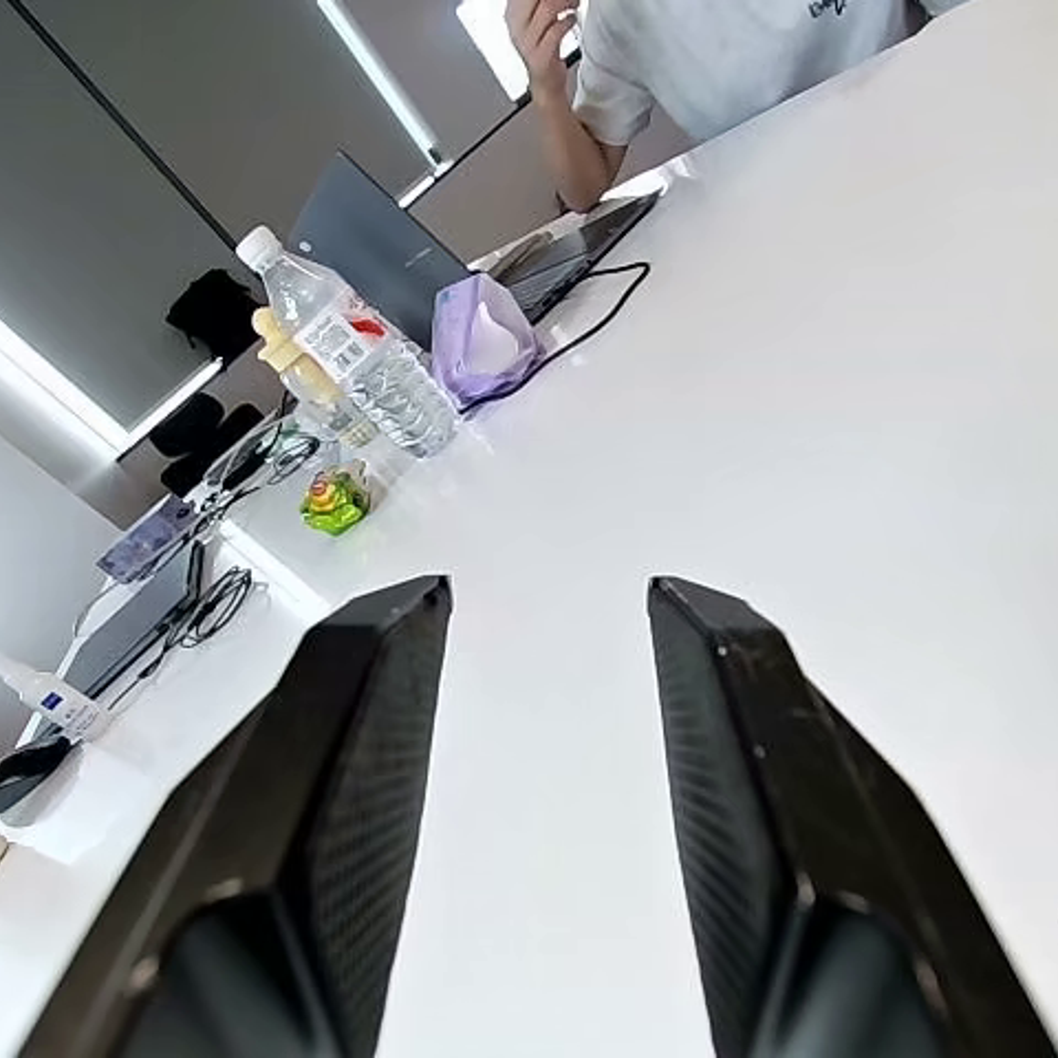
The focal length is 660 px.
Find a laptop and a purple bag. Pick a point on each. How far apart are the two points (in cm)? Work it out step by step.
Laptop: pixel (400, 247), depth: about 72.1 cm
Purple bag: pixel (483, 336), depth: about 59.9 cm
Offset in the image plane: about 17.3 cm
Depth offset = 72.1 - 59.9 = 12.2 cm
Total distance = sqrt(offset in the image plane^2 + depth offset^2) = sqrt(17.3^2 + 12.2^2) = 21.2 cm
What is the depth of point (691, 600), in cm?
8.6
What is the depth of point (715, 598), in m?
0.09
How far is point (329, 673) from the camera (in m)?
0.07
